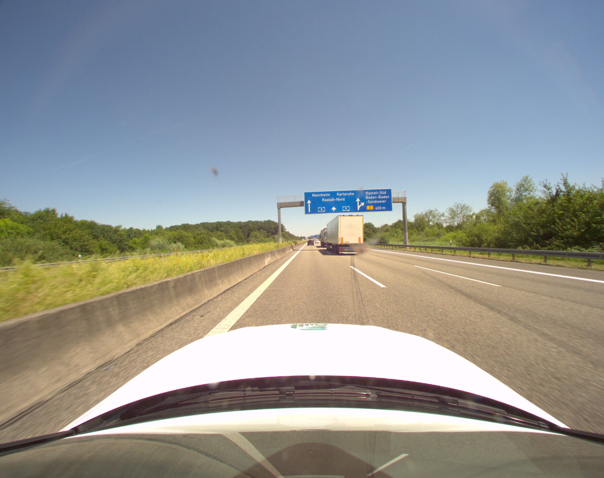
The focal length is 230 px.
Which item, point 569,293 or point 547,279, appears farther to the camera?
point 547,279

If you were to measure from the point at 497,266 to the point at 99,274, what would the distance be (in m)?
16.4

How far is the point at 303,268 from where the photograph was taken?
40.8ft

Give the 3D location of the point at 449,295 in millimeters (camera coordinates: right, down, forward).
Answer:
(3844, 1530, 6070)

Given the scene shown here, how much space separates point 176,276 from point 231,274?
124 inches

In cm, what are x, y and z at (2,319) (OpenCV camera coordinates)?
(-319, 85, 238)

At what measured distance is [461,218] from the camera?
188 feet

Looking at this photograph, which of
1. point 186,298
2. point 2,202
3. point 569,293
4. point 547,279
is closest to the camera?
point 186,298

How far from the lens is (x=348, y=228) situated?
70.7 ft

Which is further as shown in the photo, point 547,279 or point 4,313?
point 547,279

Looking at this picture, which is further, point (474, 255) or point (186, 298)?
point (474, 255)

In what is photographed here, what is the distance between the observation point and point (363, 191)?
3463cm

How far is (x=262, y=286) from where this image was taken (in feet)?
24.8

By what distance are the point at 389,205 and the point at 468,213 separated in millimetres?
36214

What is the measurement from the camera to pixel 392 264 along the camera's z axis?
13859 millimetres

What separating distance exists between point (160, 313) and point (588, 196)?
24218 millimetres

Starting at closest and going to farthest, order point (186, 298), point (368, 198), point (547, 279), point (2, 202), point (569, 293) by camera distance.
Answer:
point (186, 298) → point (569, 293) → point (547, 279) → point (368, 198) → point (2, 202)

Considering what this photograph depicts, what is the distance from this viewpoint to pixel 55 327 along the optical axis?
8.13ft

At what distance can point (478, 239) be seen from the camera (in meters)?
24.2

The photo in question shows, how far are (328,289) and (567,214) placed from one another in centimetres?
2008

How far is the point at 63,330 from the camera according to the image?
256 cm

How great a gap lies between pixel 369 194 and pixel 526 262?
22.9 meters

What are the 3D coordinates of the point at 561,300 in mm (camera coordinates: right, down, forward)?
(6204, 1498, 5485)
